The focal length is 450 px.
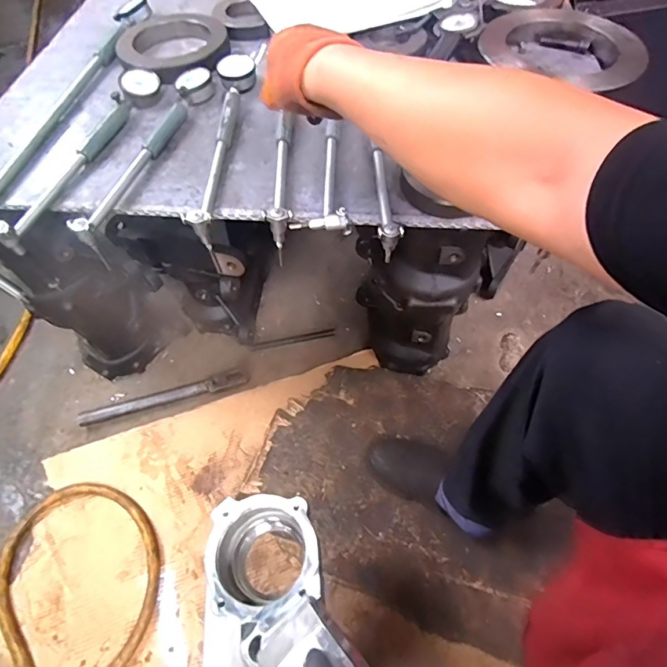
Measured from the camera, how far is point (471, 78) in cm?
31.5

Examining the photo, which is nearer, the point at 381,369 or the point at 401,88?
the point at 401,88

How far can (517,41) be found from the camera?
74.4cm

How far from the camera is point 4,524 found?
81.2 centimetres

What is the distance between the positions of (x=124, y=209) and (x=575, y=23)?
0.736 metres

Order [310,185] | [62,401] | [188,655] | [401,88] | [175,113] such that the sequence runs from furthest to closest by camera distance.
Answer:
[62,401]
[188,655]
[175,113]
[310,185]
[401,88]

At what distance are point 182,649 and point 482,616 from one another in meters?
0.473

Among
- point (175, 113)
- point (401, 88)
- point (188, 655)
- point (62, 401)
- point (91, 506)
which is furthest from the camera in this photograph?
point (62, 401)

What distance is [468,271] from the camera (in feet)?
2.237

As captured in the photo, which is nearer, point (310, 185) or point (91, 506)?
point (310, 185)

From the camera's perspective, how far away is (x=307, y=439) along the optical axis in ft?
2.855

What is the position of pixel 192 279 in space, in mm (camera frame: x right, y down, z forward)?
(-273, -105, 875)

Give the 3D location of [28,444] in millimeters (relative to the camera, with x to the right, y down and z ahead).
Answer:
(-600, 218, 887)

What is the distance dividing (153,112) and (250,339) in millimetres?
472

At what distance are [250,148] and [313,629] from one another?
55.0 cm

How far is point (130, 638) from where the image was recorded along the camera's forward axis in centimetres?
71.2

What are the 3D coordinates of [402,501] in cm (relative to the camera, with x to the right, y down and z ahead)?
(12.4, 30.1, 80.8)

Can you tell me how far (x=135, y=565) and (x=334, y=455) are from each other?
38.7 centimetres

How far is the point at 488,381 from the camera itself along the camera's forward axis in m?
0.949

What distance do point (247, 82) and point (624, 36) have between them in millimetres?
573

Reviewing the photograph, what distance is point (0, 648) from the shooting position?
71.4 centimetres

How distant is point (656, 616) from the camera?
1.213 ft

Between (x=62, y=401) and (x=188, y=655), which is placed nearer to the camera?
(x=188, y=655)
